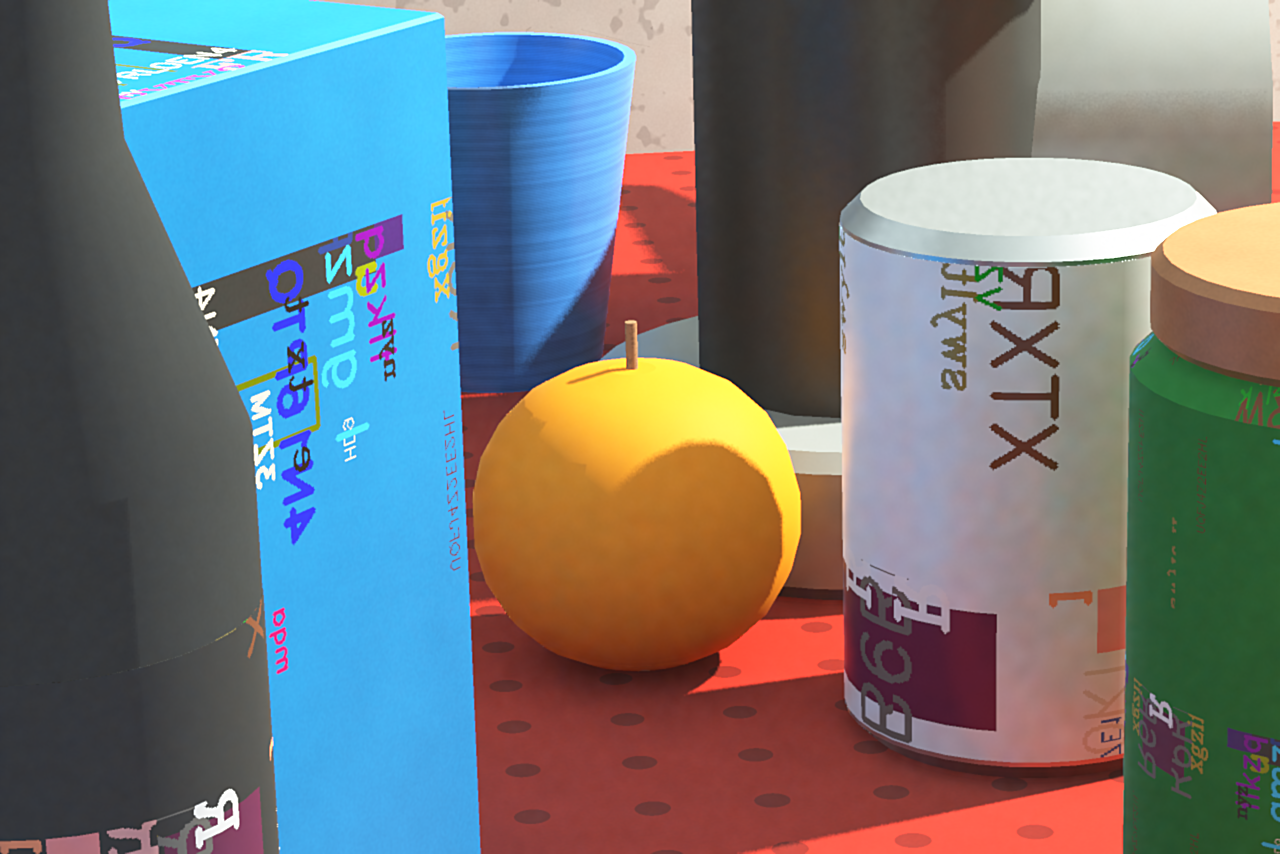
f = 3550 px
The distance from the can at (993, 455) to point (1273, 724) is 112 mm.
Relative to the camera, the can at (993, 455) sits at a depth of 678 mm.
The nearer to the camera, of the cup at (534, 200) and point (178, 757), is point (178, 757).
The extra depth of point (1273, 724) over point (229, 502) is 124 mm.
